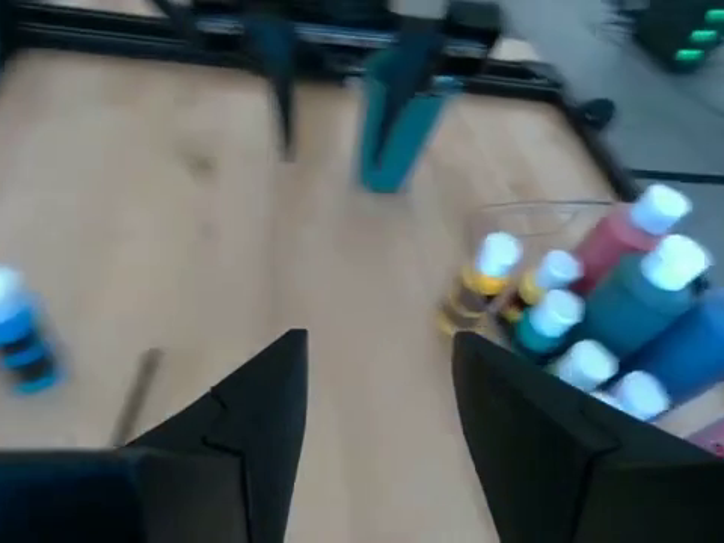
Query: Hey, the gripper's getting a bit close to the yellow bottle located at column 481, row 281 — which way should it scoot sideways to back off?
a: right
b: left
Result: b
Query: Using the wrist camera's axes, express the position of the yellow bottle located at column 481, row 281 relative to the taller pink bottle located at column 638, row 223 as left/right, up/down and forward/back distances.
a: right 9.6cm, up 4.0cm, forward 3.6cm
b: left 9.6cm, down 4.0cm, forward 3.6cm
c: right 9.6cm, down 4.0cm, forward 3.6cm
d: left 9.6cm, up 4.0cm, forward 3.6cm
Result: b
